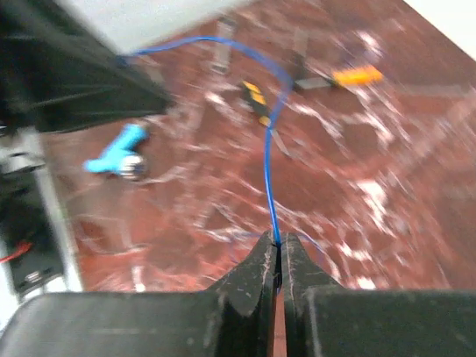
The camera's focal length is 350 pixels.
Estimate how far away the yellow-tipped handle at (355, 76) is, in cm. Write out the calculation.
Physical span ≈ 7.7 cm
Edges: (333, 80), (379, 72)
Span in pixels = √((379 − 333)² + (80 − 72)²) = 47 px
Depth = focal length × physical span ÷ span in pixels = 350 × 7.7 ÷ 47 = 57.3 cm
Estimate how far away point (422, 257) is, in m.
0.441
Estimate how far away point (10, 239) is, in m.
0.485
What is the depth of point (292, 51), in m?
0.614
